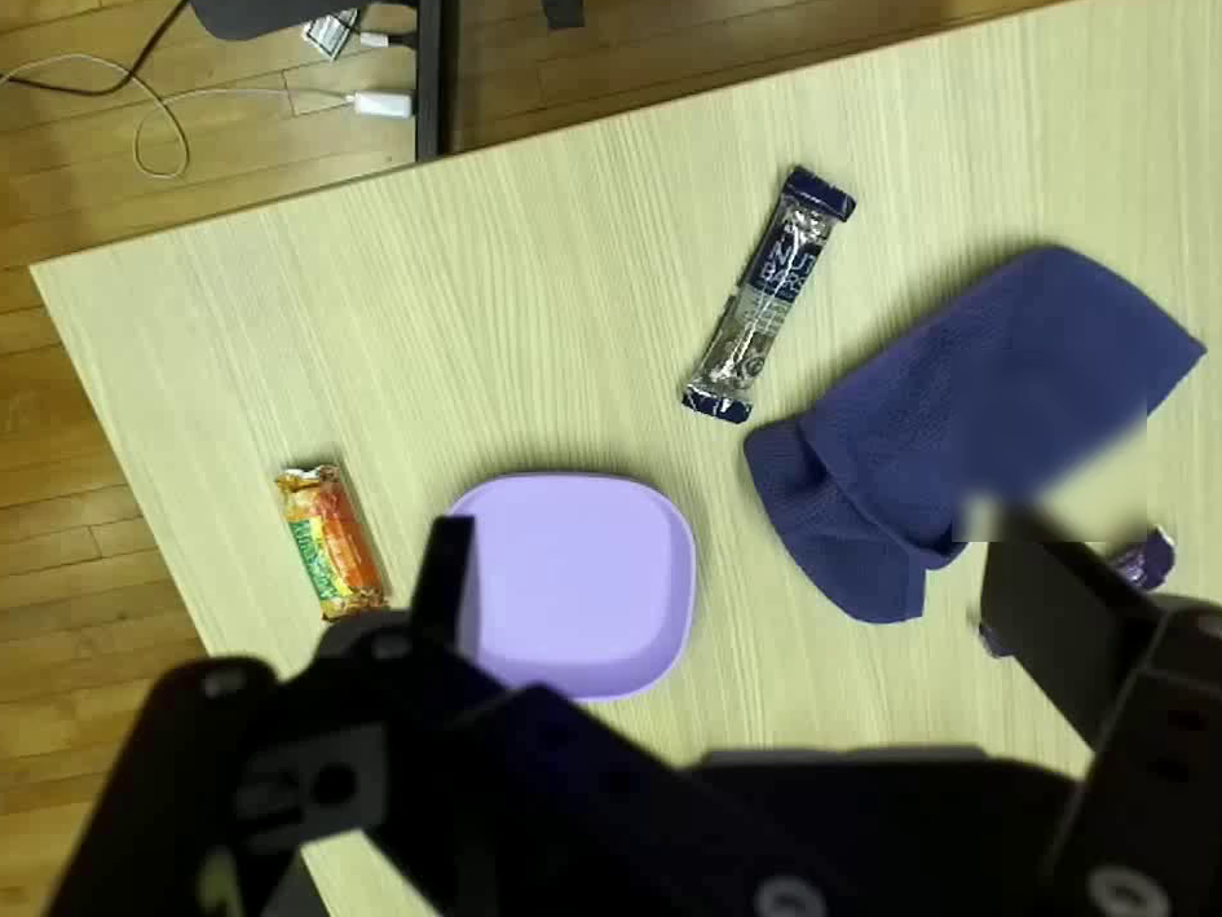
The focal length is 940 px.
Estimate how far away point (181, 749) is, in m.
0.094
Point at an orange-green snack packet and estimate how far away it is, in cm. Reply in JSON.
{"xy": [330, 546], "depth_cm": 65.6}
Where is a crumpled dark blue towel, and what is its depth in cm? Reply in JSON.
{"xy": [909, 426], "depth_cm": 60.3}
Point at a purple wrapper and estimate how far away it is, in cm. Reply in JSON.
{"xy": [1147, 560], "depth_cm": 66.4}
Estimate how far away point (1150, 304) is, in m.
0.609
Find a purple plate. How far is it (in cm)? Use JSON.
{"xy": [574, 580], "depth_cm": 69.5}
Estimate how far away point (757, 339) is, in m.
0.607
